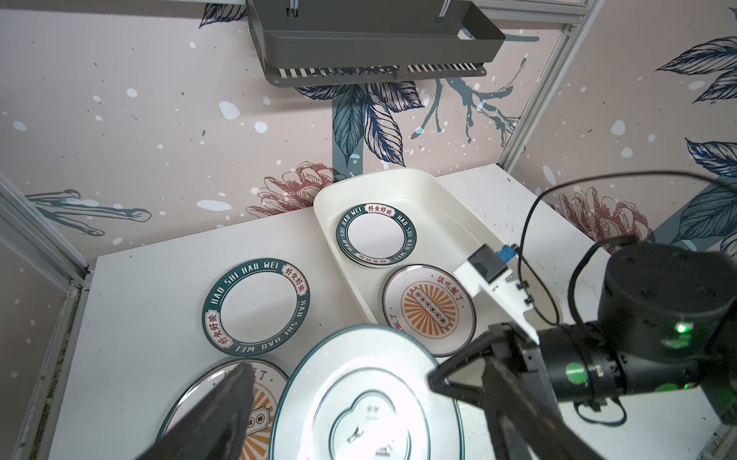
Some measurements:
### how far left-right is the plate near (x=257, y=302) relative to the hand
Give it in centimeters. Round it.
20cm to the left, more or less.

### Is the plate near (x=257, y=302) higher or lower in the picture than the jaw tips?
In the picture, the plate near (x=257, y=302) appears higher than the jaw tips.

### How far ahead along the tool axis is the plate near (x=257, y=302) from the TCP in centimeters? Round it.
I'd say 31cm.

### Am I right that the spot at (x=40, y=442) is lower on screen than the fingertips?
Yes.

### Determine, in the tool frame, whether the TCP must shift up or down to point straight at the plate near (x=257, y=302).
Shift down.

